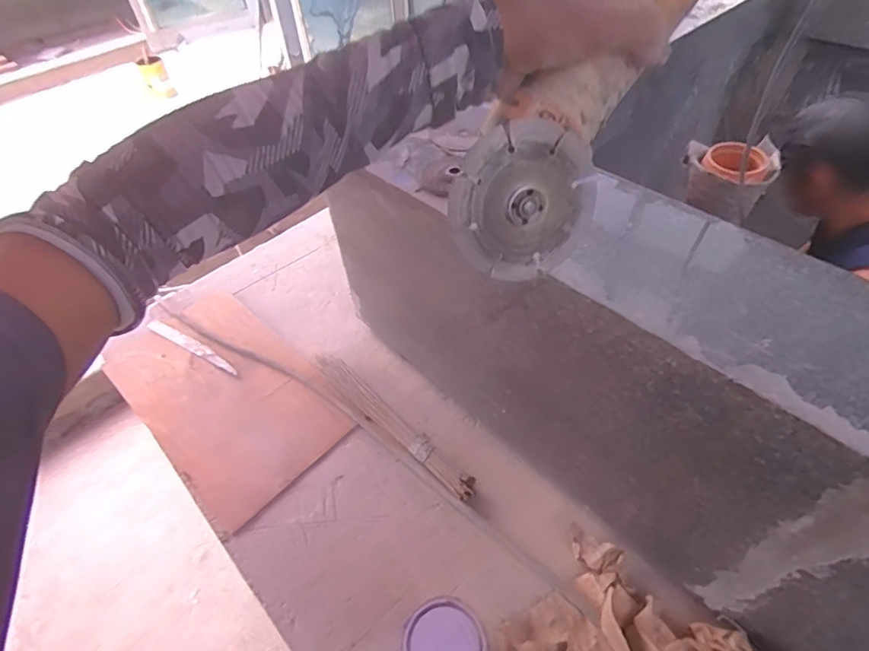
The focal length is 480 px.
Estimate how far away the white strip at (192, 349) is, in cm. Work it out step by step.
Edge pixels: (148, 323), (237, 372)
Physical size ≈ 21.2 cm
Apparent size = sqrt((237 - 148)^2 + (372 - 323)^2) = 102 px
Depth = focal length * physical size / apparent size = 480 * 21.2 / 102 = 99.8 cm
